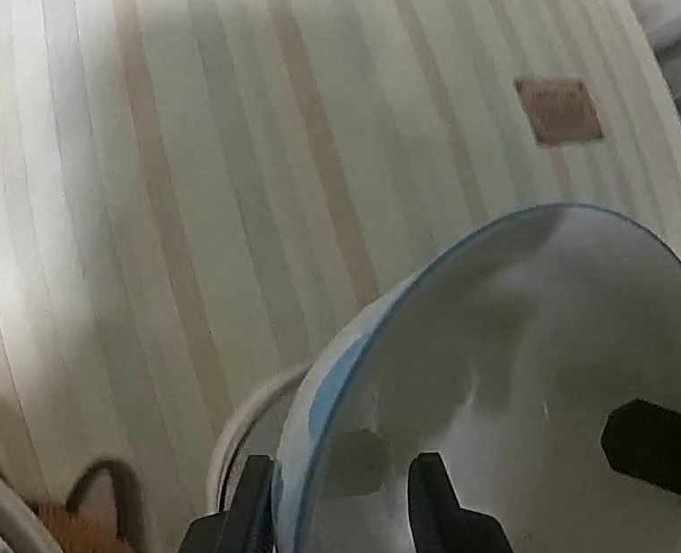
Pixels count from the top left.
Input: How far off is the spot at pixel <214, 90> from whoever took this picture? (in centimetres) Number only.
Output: 27.1
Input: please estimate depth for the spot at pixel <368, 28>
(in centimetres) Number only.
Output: 31.0
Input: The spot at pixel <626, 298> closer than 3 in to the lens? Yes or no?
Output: no
